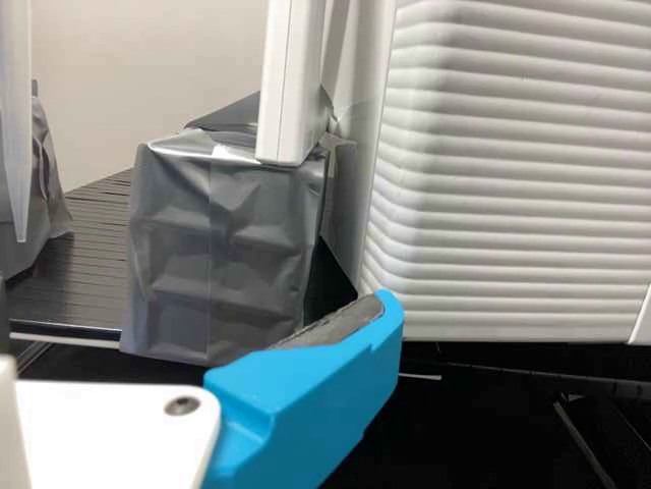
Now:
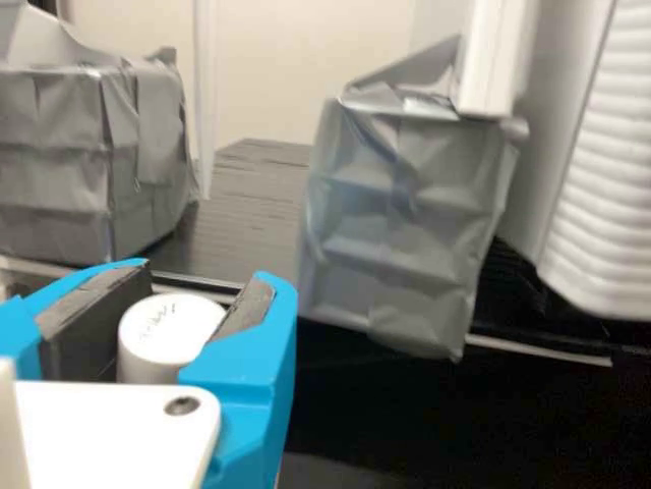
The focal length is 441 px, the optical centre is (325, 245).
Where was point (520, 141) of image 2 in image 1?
[316, 184]
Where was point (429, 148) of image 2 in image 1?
[240, 190]
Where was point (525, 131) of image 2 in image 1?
[320, 176]
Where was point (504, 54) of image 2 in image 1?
[289, 109]
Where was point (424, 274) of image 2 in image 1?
[253, 308]
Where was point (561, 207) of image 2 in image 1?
[367, 242]
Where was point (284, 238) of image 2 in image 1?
hidden
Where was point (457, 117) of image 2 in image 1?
[260, 163]
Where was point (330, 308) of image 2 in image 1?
[167, 345]
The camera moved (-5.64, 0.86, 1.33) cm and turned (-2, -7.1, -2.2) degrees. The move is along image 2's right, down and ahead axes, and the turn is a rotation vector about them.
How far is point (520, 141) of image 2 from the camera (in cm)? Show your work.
Same point in image 1: (316, 184)
Lens distortion: small
Corrected for the turn = (316, 184) rotated by (2, 7.1, 2.2) degrees = (374, 169)
Shift in x = 374 - 520 = -146 px
Pixels from centre = 374 - 325 = 49 px
Depth = (focal length * move right - pixels from centre * move ahead) / shift = (441 * (-5.64) - 49 * 1.33) / (-146) = (-2487.24 - 65.17) / (-146) = -2552.41 / (-146) = 17.5 cm
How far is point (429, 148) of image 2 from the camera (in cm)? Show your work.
Same point in image 1: (240, 190)
Lens distortion: small
Corrected for the turn = (240, 190) rotated by (2, 7.1, 2.2) degrees = (298, 173)
Shift in x = 298 - 429 = -131 px
Pixels from centre = 298 - 325 = -27 px
Depth = (focal length * move right - pixels from centre * move ahead) / shift = (441 * (-5.64) - (-27) * 1.33) / (-131) = (-2487.24 - (-35.91)) / (-131) = -2451.33 / (-131) = 18.7 cm
